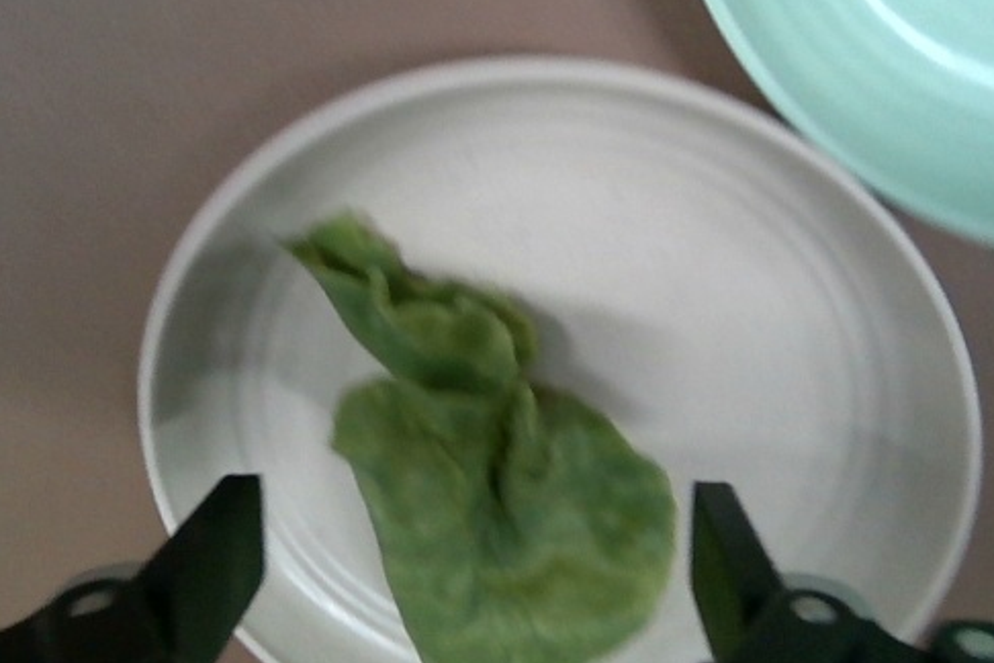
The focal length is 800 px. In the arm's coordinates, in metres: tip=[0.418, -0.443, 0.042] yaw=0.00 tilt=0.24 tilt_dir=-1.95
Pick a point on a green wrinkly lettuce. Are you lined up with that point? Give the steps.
Green wrinkly lettuce: at (524, 522)
Going straight down, the gripper lands at: (488, 479)
Gap right in the image ≈ 0.008 m
Gap up in the image ≈ -0.012 m
Image right, in the arm's axes = (cos(yaw), sin(yaw)) = (cos(0.00), sin(0.00)) = (1.000, 0.000)
Image up, in the arm's axes = (-sin(yaw), cos(yaw)) = (0.000, 1.000)
Move = gap right × image right + gap up × image up = 0.008 × (1.000, 0.000) + (-0.012) × (0.000, 1.000) = (0.008, -0.012) m
Target = tip + move = (0.418, -0.443) + (0.008, -0.012) = (0.426, -0.455) m
Length of the move = √(0.008² + (-0.012)²) = 0.014 m
Lined up (within 0.02 m)? 0.014 < 0.02, so yes
